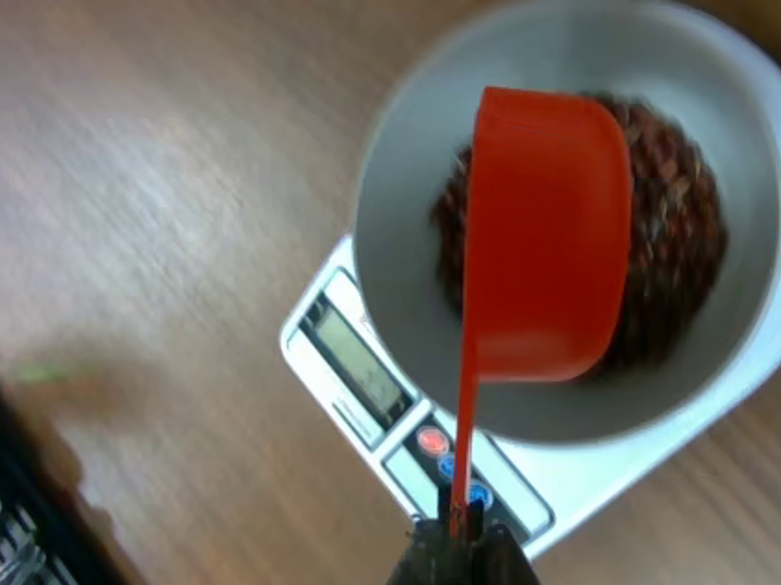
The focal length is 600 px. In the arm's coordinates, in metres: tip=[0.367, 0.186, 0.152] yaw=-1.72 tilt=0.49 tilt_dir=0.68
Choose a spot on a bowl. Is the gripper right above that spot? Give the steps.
Bowl: pixel (650, 52)
Spot straight below the gripper: (576, 432)
Error right in the picture ≈ 0.015 m
Error up in the picture ≈ 0.103 m
Picture right, in the arm's axes = (cos(yaw), sin(yaw)) = (cos(-1.72), sin(-1.72)) = (-0.149, -0.989)
Picture up, in the arm's axes = (-sin(yaw), cos(yaw)) = (0.989, -0.149)
Move = error right × picture right + error up × picture up = 0.015 × (-0.149, -0.989) + 0.103 × (0.989, -0.149) = (0.100, -0.030) m
New position = tip + move = (0.367, 0.186) + (0.100, -0.030) = (0.467, 0.156) m
Length of the move = √(0.100² + (-0.030)²) = 0.104 m
Lined up (within 0.02 m)? 0.104 ≥ 0.02, so no
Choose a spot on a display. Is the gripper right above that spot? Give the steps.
Display: pixel (374, 380)
Spot straight below the gripper: (576, 432)
Error right in the picture ≈ -0.105 m
Error up in the picture ≈ -0.005 m (as if seen from straight overhead; perspective puts the point's pixel above the landing spot)
Picture right, in the arm's axes = (cos(yaw), sin(yaw)) = (cos(-1.72), sin(-1.72)) = (-0.149, -0.989)
Picture up, in the arm's axes = (-sin(yaw), cos(yaw)) = (0.989, -0.149)
Move = error right × picture right + error up × picture up = -0.105 × (-0.149, -0.989) + (-0.005) × (0.989, -0.149) = (0.011, 0.105) m
New position = tip + move = (0.367, 0.186) + (0.011, 0.105) = (0.378, 0.291) m
Length of the move = √(0.011² + 0.105²) = 0.106 m
Lined up (within 0.02 m)? 0.106 ≥ 0.02, so no
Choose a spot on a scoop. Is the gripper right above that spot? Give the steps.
Scoop: pixel (546, 248)
Spot straight below the gripper: (576, 432)
Error right in the picture ≈ 0.011 m (as if seen from straight overhead; perspective puts the point's pixel left of the landing spot)
Error up in the picture ≈ 0.048 m
Picture right, in the arm's axes = (cos(yaw), sin(yaw)) = (cos(-1.72), sin(-1.72)) = (-0.149, -0.989)
Picture up, in the arm's axes = (-sin(yaw), cos(yaw)) = (0.989, -0.149)
Move = error right × picture right + error up × picture up = 0.011 × (-0.149, -0.989) + 0.048 × (0.989, -0.149) = (0.046, -0.018) m
New position = tip + move = (0.367, 0.186) + (0.046, -0.018) = (0.413, 0.168) m
Length of the move = √(0.046² + (-0.018)²) = 0.049 m
Lined up (within 0.02 m)? 0.049 ≥ 0.02, so no
